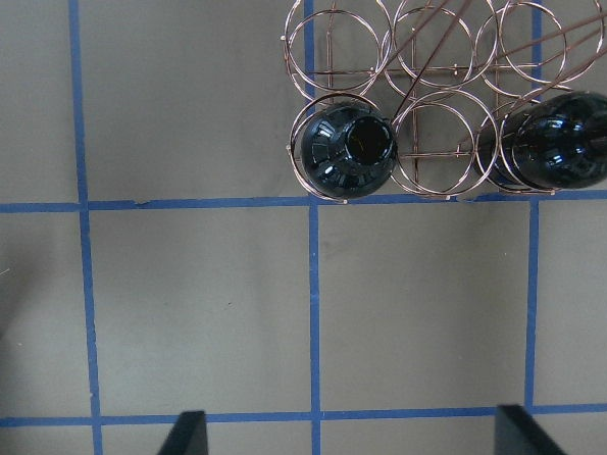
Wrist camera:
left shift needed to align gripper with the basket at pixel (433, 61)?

no

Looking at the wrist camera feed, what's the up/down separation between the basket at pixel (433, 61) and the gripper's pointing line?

up by 21.8 cm

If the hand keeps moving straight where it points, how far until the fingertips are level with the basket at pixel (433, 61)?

35.3 cm

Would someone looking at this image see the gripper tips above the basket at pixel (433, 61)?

no

